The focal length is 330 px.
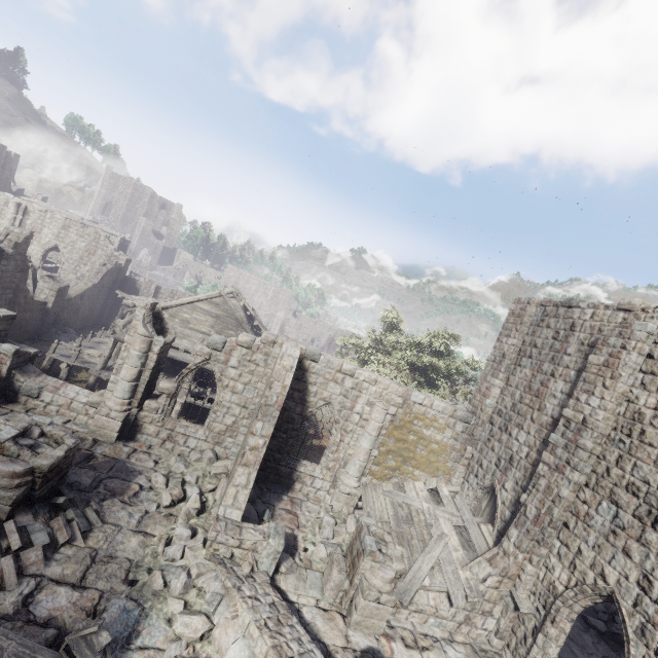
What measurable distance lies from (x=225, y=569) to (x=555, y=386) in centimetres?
1255

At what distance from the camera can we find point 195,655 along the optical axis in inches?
280

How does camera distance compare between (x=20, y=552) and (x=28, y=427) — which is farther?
(x=28, y=427)

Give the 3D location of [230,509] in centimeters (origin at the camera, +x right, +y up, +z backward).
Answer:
(-298, -548, -1000)

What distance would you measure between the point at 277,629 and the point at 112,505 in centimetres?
605

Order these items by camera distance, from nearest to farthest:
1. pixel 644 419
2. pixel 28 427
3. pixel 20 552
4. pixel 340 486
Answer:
pixel 20 552 < pixel 28 427 < pixel 644 419 < pixel 340 486

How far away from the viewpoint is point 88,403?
12914mm

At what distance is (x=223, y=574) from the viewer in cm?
845

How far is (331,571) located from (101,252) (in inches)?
1435

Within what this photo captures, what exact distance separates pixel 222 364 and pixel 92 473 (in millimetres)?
5440

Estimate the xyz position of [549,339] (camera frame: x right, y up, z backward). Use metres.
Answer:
(9.02, -0.44, -13.46)

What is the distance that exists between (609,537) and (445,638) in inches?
225

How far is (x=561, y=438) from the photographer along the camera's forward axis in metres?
10.9

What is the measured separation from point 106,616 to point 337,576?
578 centimetres

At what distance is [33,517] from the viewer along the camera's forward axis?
26.3ft

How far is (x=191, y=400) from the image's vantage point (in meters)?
19.4

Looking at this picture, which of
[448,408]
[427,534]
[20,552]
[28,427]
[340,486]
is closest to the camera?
[20,552]

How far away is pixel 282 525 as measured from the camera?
1007 cm

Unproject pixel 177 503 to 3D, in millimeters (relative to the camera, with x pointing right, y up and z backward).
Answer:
(-5009, -5756, -10867)

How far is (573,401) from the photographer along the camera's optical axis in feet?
36.3

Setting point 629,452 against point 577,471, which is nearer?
point 629,452

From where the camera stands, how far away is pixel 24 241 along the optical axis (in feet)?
64.5

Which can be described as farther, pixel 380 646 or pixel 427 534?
pixel 427 534
